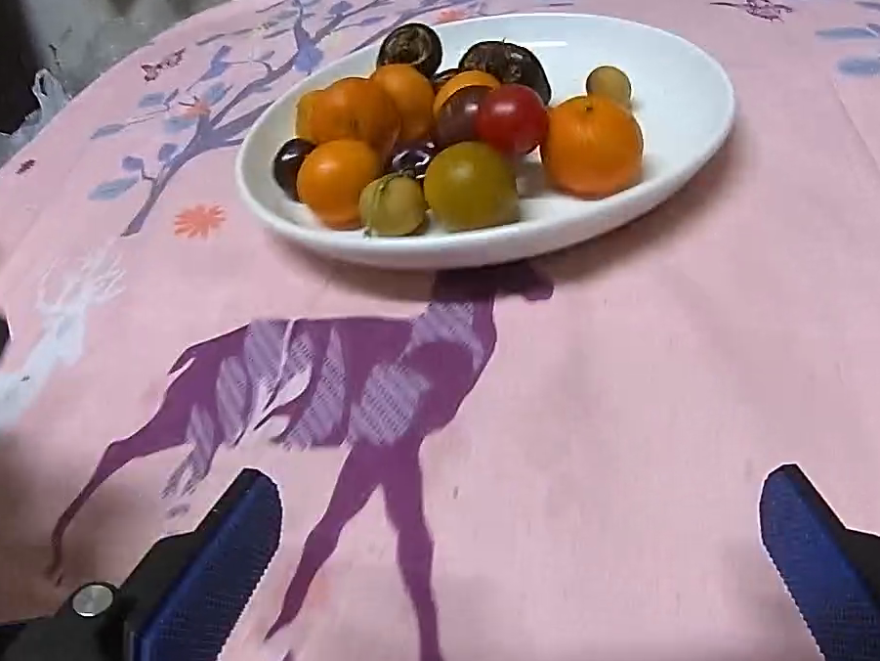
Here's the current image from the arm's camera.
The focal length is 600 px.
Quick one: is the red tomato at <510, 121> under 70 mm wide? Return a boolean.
True
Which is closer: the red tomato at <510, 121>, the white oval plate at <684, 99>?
The red tomato
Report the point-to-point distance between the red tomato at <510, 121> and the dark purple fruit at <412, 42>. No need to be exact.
~122 mm
